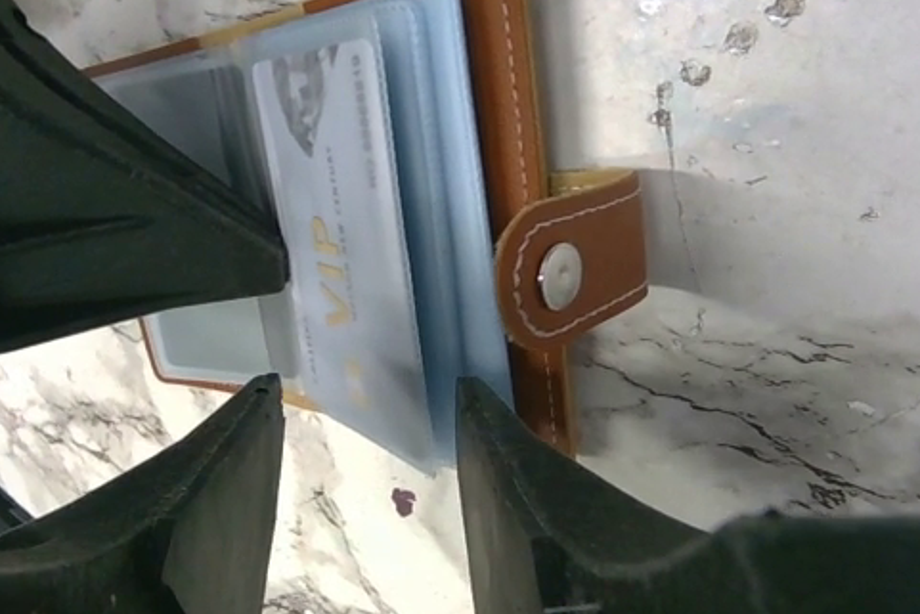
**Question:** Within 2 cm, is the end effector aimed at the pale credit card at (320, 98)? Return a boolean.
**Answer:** false

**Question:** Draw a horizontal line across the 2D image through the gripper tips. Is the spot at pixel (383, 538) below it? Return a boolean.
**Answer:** True.

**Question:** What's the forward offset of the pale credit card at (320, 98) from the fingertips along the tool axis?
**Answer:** Roughly 4.9 cm ahead of the tips.

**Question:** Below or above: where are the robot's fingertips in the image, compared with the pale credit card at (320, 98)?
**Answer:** The robot's fingertips appear below the pale credit card at (320, 98) in the image.

